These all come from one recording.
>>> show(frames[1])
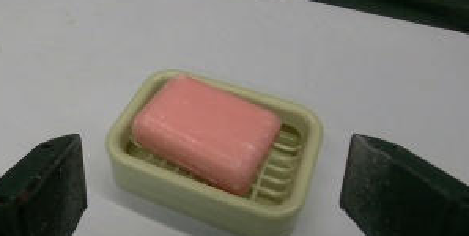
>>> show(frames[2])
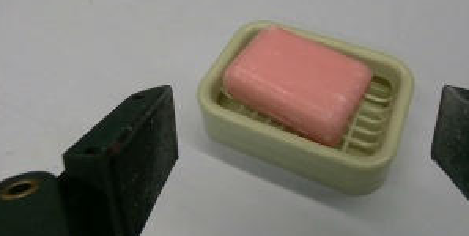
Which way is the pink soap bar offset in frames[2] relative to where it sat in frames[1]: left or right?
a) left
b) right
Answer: b
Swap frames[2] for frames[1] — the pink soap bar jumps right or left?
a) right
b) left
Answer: b
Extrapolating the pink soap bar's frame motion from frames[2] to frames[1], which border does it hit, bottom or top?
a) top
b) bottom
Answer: b
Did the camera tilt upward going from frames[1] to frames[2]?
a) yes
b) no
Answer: b
